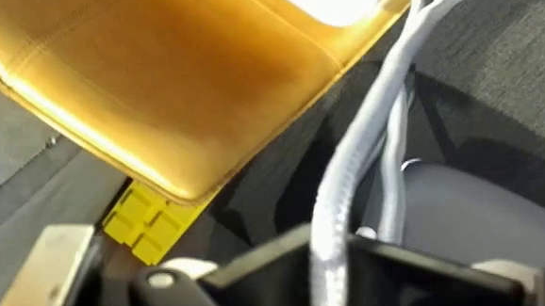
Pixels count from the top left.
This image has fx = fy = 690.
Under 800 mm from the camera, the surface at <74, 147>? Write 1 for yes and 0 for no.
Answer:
1
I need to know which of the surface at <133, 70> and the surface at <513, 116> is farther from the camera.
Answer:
the surface at <513, 116>
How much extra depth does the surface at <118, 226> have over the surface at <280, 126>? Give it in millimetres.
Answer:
approx. 819 mm
